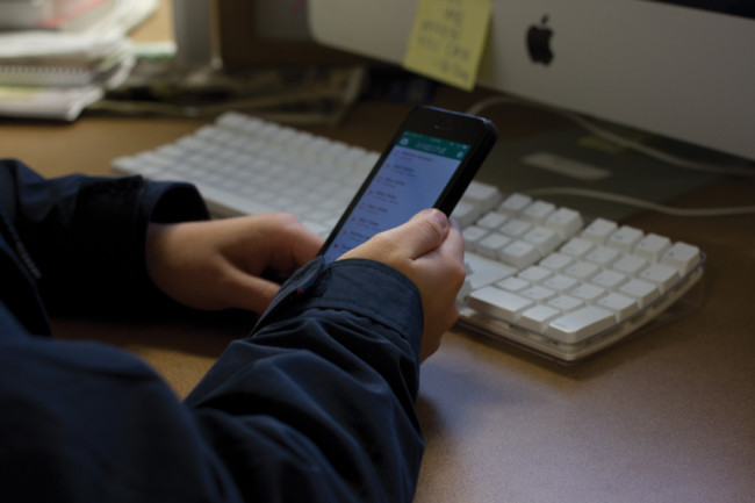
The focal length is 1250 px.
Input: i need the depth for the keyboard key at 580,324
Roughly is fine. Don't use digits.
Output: Sixty-seven centimetres
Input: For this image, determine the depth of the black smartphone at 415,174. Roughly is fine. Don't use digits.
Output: Seventy-one centimetres
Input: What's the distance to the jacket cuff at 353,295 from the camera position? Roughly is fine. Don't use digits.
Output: Sixty centimetres
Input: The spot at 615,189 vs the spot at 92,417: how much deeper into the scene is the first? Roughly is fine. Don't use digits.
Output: Thirty-nine centimetres
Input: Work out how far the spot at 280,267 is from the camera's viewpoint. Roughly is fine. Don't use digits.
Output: Seventy-five centimetres
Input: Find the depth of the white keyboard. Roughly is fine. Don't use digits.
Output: Seventy-six centimetres
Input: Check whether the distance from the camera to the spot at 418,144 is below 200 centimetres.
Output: Yes
